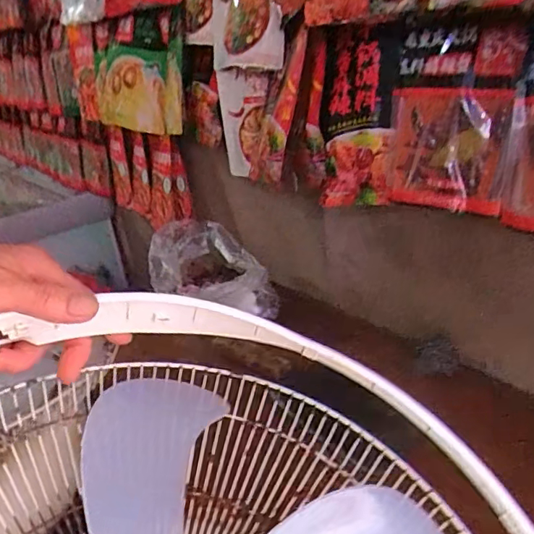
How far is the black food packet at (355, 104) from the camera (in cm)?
66.5
